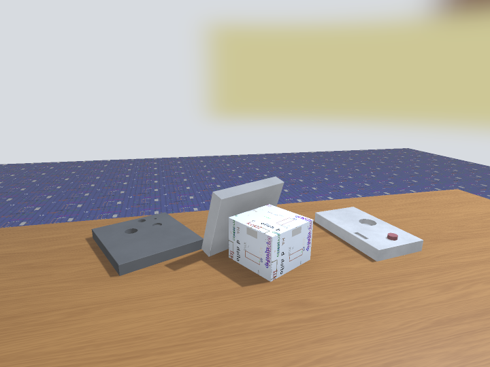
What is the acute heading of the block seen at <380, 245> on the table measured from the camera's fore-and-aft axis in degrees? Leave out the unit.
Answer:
23
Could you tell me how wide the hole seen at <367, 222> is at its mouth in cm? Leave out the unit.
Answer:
3
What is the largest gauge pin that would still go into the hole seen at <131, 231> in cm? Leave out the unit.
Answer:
2
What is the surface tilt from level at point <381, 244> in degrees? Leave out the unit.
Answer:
0
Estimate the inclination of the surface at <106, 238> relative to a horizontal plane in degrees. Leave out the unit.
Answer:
0
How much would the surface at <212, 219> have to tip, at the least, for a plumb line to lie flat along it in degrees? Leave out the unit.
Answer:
0
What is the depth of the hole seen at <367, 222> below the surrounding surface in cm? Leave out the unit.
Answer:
1
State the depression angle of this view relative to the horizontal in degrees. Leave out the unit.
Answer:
16
